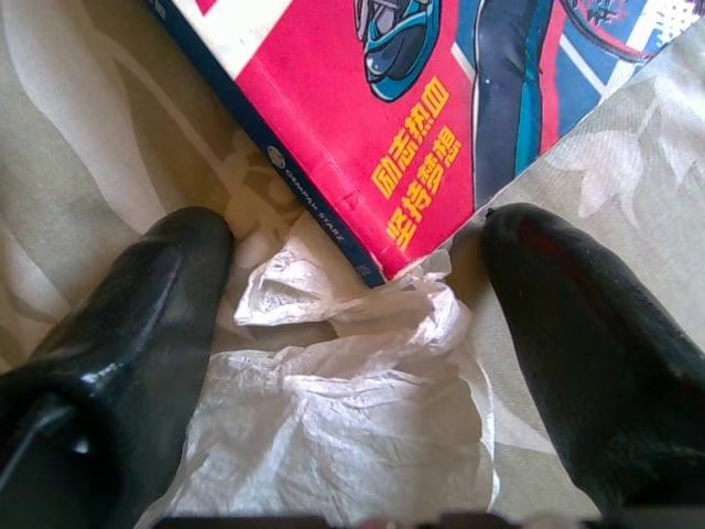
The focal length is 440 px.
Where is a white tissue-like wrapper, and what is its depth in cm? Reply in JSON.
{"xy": [350, 429], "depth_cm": 8.8}
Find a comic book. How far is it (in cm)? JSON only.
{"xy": [394, 110], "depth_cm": 8.5}
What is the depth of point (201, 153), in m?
0.096
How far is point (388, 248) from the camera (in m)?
0.085
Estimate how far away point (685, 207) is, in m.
0.112
